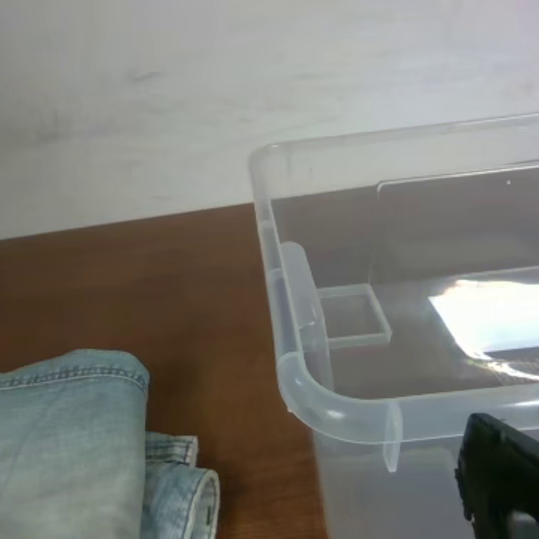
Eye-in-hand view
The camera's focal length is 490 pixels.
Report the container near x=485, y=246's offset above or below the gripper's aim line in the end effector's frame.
Shift 8.3 cm down.

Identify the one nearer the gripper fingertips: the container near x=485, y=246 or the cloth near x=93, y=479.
My pick is the cloth.

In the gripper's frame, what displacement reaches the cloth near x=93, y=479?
It's 6.8 cm left, 13.0 cm down and 10.2 cm forward in the gripper's frame.

